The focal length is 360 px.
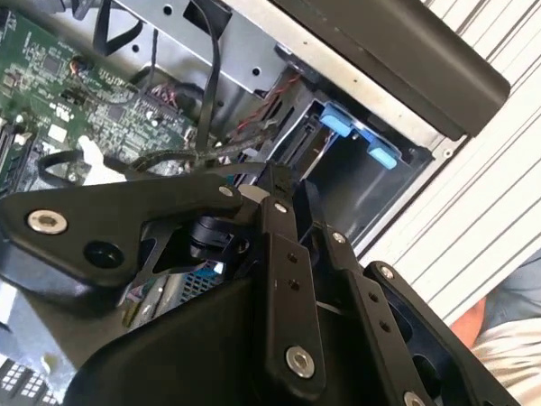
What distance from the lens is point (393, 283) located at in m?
0.113

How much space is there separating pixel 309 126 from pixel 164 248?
11.6 centimetres

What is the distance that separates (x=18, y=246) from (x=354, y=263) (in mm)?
89

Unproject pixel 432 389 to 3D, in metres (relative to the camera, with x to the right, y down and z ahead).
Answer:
(0.043, 0.049, 0.092)

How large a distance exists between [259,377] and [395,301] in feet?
0.201

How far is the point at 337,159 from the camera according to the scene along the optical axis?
0.293 metres

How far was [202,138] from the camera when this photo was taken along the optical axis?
0.227m

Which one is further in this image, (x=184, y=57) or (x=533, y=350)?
(x=533, y=350)

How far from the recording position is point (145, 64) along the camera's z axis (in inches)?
11.95

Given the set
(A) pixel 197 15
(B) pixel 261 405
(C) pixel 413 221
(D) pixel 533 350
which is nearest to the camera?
(B) pixel 261 405

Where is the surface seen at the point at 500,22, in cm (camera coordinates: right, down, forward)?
(20.0, -15.7, 30.5)

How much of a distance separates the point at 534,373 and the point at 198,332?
0.788m

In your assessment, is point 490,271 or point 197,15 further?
point 490,271

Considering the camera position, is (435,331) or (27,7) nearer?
(435,331)

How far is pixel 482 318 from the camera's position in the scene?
0.615 metres

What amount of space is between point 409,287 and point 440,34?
0.377 feet

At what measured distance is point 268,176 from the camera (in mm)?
143

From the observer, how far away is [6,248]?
62 millimetres

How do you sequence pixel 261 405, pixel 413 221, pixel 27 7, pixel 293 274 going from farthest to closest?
pixel 413 221, pixel 27 7, pixel 293 274, pixel 261 405

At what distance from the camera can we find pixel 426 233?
39.8cm

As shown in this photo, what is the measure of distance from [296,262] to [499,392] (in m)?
0.058

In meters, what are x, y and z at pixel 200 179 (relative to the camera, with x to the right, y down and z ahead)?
(-0.021, -0.007, 0.109)

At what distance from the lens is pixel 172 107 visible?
11.96 inches
